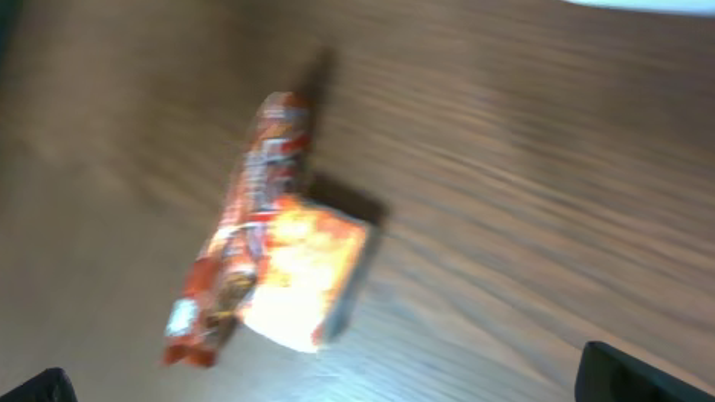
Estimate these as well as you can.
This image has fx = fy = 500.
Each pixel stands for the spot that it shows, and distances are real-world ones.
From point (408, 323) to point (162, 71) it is 9.3 in.
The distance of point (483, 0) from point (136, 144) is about 9.4 in.
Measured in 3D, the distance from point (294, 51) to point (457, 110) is 4.3 in.
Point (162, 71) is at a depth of 13.2 in.
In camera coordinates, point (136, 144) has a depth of 13.2 in.
